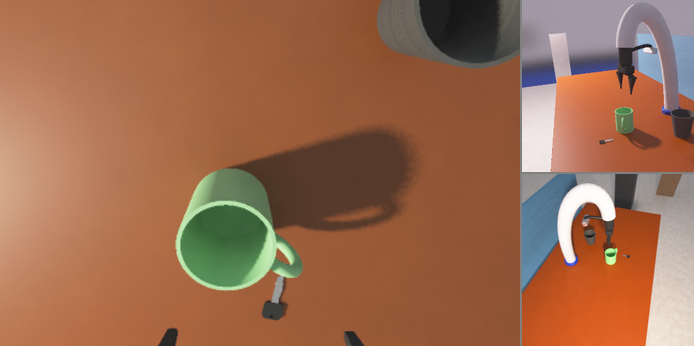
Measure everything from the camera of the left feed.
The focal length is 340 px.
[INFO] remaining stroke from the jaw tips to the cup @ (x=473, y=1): 13.5 cm.
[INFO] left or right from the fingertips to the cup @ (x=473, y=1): Right.
